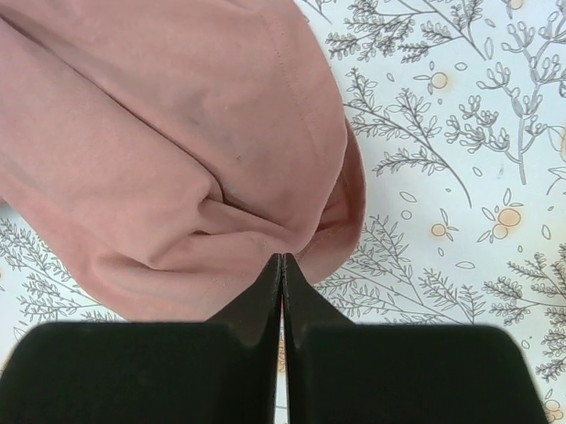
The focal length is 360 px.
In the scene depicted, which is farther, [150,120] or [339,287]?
[339,287]

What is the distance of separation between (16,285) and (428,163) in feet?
1.004

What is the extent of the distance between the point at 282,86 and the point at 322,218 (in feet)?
0.273

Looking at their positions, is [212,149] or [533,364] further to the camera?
[533,364]

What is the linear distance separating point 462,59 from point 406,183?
7.7 centimetres

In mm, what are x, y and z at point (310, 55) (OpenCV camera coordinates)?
(16, -91, 210)

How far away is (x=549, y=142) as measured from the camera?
8.14 inches

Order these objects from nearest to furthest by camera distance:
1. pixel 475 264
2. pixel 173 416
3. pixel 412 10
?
pixel 173 416
pixel 412 10
pixel 475 264

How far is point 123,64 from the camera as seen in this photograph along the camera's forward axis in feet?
0.689

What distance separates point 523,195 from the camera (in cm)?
21.4

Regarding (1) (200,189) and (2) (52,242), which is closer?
(1) (200,189)

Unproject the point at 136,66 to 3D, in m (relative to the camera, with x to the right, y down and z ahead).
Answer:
(-0.086, -0.085, 0.210)

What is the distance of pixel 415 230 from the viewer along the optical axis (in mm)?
226

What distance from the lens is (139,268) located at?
214mm

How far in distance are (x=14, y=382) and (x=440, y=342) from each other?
1.48 inches

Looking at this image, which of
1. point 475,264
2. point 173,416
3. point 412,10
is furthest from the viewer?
point 475,264

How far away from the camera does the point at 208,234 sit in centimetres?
21.0

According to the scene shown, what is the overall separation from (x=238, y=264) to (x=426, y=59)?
16.1 cm

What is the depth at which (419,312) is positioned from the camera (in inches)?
9.33

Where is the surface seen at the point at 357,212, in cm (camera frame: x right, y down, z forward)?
(4.6, 0.0, 22.0)

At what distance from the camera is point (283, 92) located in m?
0.214

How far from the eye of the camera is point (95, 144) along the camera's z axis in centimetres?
19.6

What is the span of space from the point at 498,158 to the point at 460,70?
0.187ft
